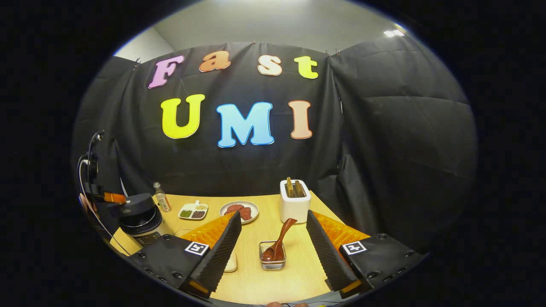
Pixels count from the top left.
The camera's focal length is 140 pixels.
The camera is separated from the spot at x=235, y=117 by 0.782 meters.
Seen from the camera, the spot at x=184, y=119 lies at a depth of 0.686 meters.
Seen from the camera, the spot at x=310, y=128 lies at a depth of 0.937 meters.
